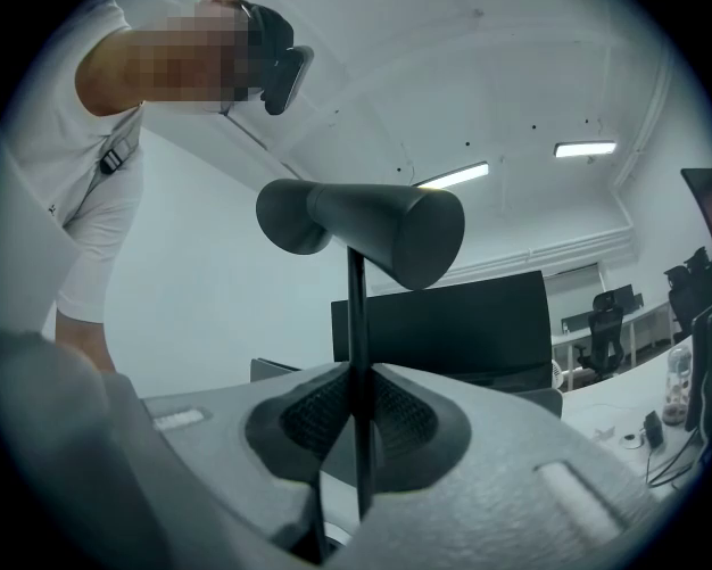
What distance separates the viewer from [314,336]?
1869 mm

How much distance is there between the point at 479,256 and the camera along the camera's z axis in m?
2.63

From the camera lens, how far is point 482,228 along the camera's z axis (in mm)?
2658

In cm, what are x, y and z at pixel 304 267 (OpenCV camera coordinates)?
(-62.0, -20.3, 200.1)

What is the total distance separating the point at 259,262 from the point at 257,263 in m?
0.03

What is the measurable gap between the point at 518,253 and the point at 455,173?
1537mm

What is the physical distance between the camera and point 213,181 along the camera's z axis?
1188mm

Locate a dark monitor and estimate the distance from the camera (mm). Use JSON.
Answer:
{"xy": [447, 324], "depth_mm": 392}

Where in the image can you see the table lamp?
(366, 226)

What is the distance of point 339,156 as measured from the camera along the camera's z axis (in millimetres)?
2175

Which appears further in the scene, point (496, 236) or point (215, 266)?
point (496, 236)

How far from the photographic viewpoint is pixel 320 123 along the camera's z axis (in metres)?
1.57

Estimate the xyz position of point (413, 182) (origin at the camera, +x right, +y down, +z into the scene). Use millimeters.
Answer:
(961, -1717, 2527)

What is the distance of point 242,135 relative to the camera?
4.945 feet

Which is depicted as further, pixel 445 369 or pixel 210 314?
pixel 210 314

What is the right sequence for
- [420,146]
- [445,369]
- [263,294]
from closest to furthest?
[445,369] < [263,294] < [420,146]

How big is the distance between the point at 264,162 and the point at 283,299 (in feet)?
6.25

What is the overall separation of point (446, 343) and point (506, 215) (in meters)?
3.57

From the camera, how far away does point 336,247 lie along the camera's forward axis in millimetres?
2673
